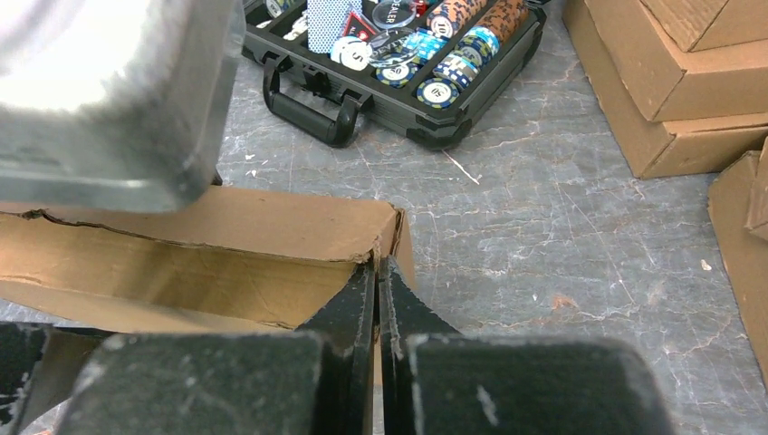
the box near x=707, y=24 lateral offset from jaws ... Right: 23.0 cm
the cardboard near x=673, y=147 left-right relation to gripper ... Right
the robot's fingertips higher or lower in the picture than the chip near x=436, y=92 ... Lower
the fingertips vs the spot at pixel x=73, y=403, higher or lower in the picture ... Higher
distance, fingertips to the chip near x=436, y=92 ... 28.0 cm
